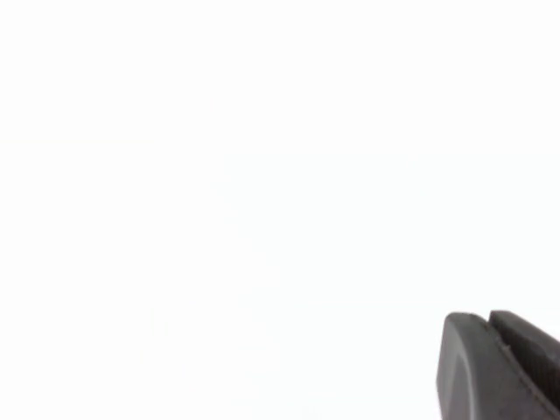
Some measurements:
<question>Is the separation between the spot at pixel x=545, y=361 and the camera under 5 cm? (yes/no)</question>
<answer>No.</answer>
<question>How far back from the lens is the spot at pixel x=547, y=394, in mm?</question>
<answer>Approximately 87 mm.</answer>
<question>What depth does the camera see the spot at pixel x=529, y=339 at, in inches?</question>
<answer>Approximately 3.8 in.</answer>
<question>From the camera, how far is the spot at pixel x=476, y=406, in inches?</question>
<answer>Approximately 3.0 in.</answer>
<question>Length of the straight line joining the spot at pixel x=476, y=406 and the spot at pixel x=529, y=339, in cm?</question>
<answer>Approximately 2.6 cm.</answer>
